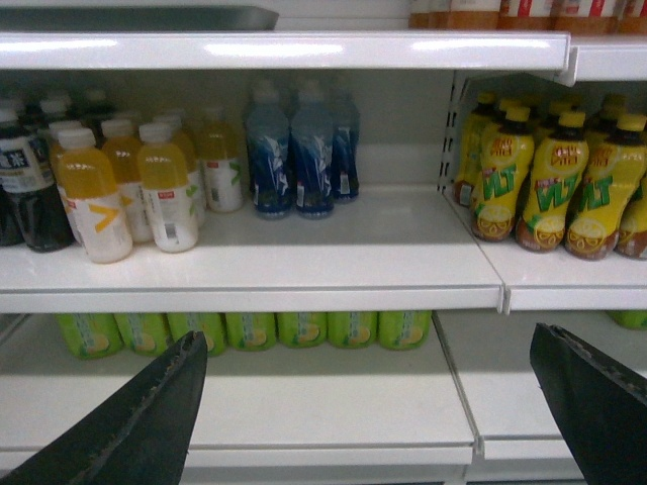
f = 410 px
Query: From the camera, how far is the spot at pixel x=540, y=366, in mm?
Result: Approximately 98 mm
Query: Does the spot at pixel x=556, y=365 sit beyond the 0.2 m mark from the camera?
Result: Nope
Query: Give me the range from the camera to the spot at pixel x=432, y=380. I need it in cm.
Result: Approximately 72.5 cm
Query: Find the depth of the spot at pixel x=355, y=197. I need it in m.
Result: Approximately 0.783 m
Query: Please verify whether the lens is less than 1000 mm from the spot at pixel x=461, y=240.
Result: Yep
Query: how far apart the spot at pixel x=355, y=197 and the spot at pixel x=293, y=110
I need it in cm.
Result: Approximately 20.7 cm
